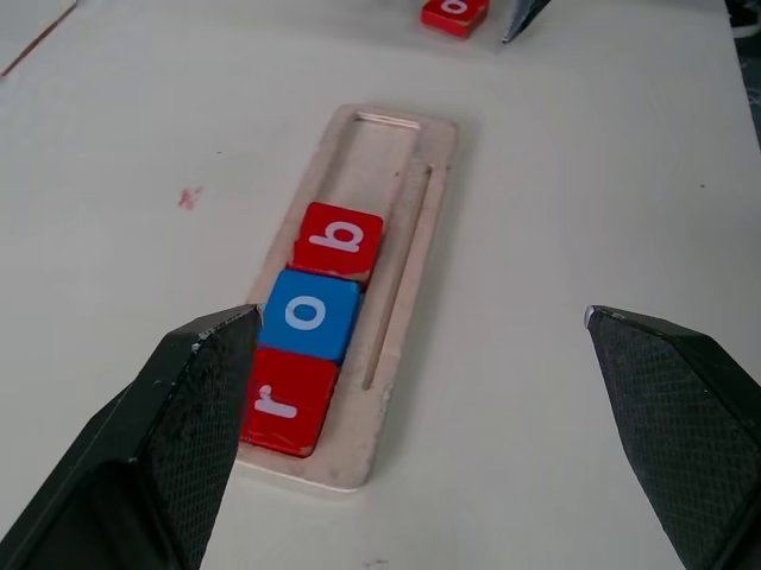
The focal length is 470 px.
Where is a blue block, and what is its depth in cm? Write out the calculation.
Pixel: (310, 311)
Endpoints: (267, 303), (353, 325)
Size in pixels = √((353 − 267)² + (325 − 303)²) = 89 px
Physical size ≈ 3.2 cm
Depth = focal length × physical size / size in pixels = 470 × 3.2 / 89 = 16.9 cm
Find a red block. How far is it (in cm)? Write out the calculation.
Pixel: (337, 244)
Endpoints: (300, 234), (377, 252)
Size in pixels = √((377 − 300)² + (252 − 234)²) = 79 px
Physical size ≈ 3.0 cm
Depth = focal length × physical size / size in pixels = 470 × 3.0 / 79 = 17.8 cm
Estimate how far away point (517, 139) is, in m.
0.22
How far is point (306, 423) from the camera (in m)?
0.15
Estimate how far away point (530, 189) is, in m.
0.21
